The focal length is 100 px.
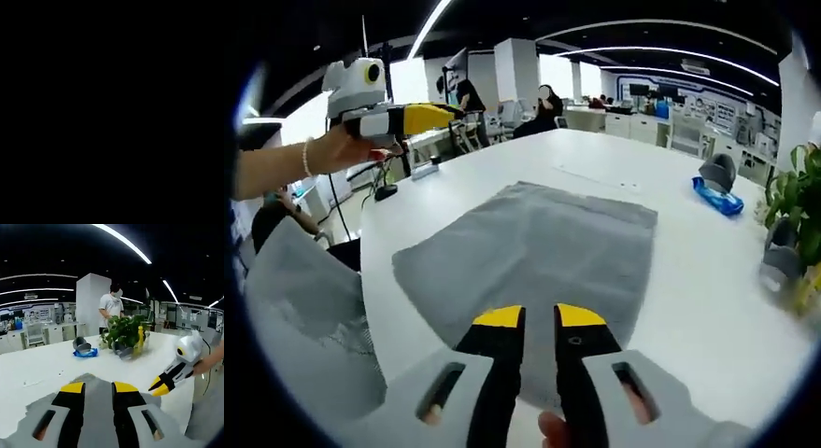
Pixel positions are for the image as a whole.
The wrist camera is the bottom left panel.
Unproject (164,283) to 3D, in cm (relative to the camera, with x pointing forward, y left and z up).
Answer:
(355.2, -240.7, 236.6)

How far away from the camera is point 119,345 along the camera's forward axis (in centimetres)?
73.7

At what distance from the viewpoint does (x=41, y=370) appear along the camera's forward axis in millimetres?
428

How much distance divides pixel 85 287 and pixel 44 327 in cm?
212.0

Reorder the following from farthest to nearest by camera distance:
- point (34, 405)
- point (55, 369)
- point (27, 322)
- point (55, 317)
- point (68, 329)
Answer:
point (68, 329), point (55, 317), point (27, 322), point (55, 369), point (34, 405)

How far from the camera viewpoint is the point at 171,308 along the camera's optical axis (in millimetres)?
6325

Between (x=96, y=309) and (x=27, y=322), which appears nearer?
(x=27, y=322)

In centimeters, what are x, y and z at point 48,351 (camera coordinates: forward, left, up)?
(69.4, 52.7, -13.4)

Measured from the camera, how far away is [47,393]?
0.283 metres

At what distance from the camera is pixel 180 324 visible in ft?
19.527

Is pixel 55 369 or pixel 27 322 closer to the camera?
pixel 55 369

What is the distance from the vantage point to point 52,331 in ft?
7.608

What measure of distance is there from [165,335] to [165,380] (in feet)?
4.666

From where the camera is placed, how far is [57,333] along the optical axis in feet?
7.991

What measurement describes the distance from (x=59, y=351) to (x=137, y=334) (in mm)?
621

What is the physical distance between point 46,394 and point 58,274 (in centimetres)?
422.1

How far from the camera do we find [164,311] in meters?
6.698

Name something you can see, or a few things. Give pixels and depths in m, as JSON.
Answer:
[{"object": "potted plant", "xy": [127, 332], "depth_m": 0.694}]
